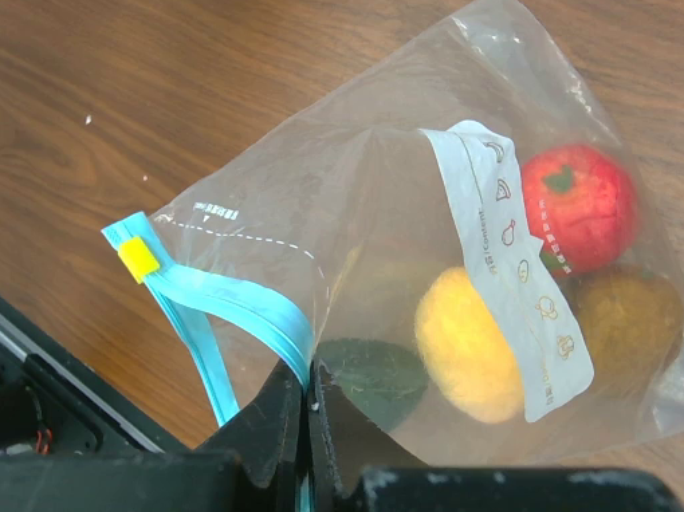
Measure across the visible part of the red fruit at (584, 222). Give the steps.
Real size ~ 7.2 cm
Edge pixels: (569, 144), (594, 269)
Size in the image = sqrt((594 - 569)**2 + (269 - 144)**2) = 127 px
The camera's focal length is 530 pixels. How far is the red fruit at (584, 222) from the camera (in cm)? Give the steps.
Distance from the camera = focal length * real size / size in the image = 530 * 7.2 / 127 = 30.0 cm
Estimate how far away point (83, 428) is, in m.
0.497
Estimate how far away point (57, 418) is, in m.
0.516
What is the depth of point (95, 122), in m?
0.470
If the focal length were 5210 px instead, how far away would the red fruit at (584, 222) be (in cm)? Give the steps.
Distance from the camera = focal length * real size / size in the image = 5210 * 7.2 / 127 = 295.4 cm
